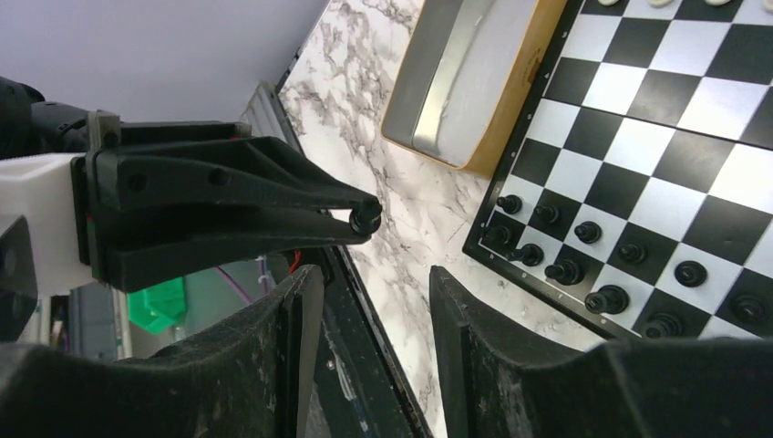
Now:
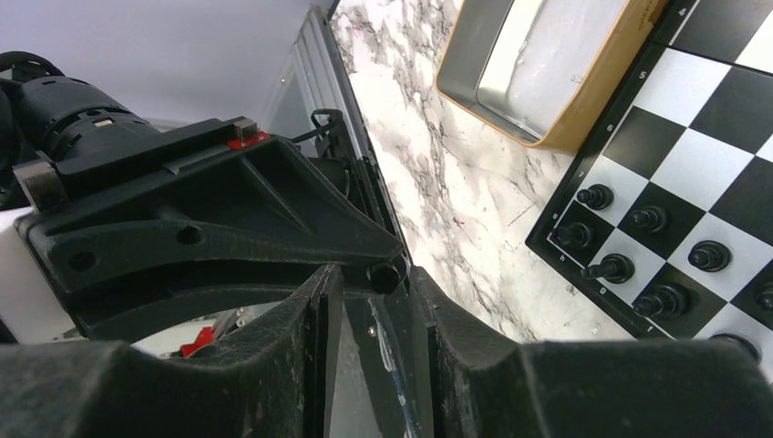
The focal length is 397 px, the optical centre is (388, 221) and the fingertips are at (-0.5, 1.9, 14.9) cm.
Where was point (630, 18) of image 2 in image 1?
[515, 79]
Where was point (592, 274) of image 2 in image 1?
[514, 259]
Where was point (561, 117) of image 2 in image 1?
[477, 148]
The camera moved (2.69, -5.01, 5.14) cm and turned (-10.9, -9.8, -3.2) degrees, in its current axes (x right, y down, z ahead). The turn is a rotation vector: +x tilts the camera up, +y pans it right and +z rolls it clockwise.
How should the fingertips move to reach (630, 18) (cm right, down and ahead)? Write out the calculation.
Same point in image 1: (515, 79)
Lens distortion: small
Without the rotation = (515, 79) rotated by (10.9, 9.8, 3.2) degrees = (624, -19)
Disparity in y = -19 - 18 = -37 px
Pixels from centre = -19 - 221 = -240 px
Depth = (focal length * move down - pixels from centre * move ahead) / disparity = (397 * (-5.01) - (-240) * 5.14) / (-37) = (-1988.97 - (-1233.6)) / (-37) = -755.37 / (-37) = 20.4 cm
Right of the camera: about 12.6 cm
Down from the camera: about -10.5 cm
Offset = (right, down, depth) - fingertips = (12.6, -10.5, 20.4) - (-0.5, 1.9, 14.9) = (13.1, -12.4, 5.5) cm
Would closing now pinch that exact spot? no
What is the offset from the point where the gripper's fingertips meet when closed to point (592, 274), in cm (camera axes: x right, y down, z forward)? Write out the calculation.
Same point in image 1: (514, 259)
Lens distortion: small
Without the rotation = (514, 259) rotated by (10.9, 9.8, 3.2) degrees = (593, 193)
Disparity in y = 193 - 274 = -81 px
Pixels from centre = 193 - 221 = -28 px
Depth = (focal length * move down - pixels from centre * move ahead) / disparity = (397 * (-5.01) - (-28) * 5.14) / (-81) = (-1988.97 - (-143.92)) / (-81) = -1845.05 / (-81) = 22.8 cm
Right of the camera = (x - centre x) * depth / focal length = (592 - 388) * 22.8 / 397 = 11.7 cm
Down from the camera = (y - centre y) * depth / focal length = (274 - 221) * 22.8 / 397 = 3.0 cm
Offset = (right, down, depth) - fingertips = (11.7, 3.0, 22.8) - (-0.5, 1.9, 14.9) = (12.2, 1.1, 7.9) cm
Would closing now pinch that exact spot? no
